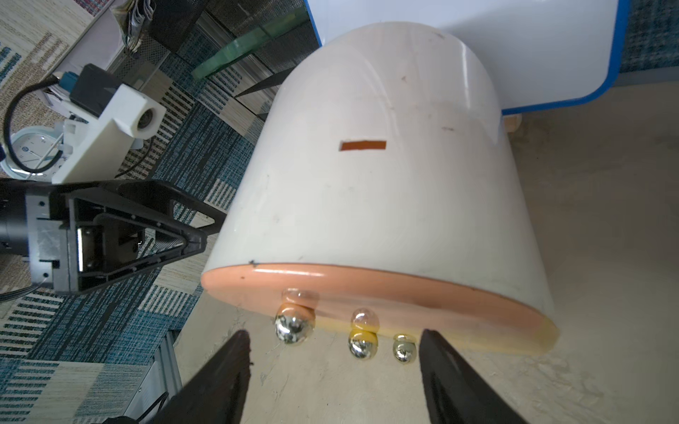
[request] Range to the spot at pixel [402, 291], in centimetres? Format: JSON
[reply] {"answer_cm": 8.6}
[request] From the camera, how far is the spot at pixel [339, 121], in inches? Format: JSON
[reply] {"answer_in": 5.0}
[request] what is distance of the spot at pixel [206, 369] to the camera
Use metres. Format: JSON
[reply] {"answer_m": 0.072}
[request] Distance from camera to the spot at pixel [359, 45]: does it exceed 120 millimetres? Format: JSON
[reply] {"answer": true}
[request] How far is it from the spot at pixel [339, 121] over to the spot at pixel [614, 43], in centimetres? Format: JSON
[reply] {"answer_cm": 22.0}
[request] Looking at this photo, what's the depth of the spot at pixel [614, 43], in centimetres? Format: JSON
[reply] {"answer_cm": 17.4}
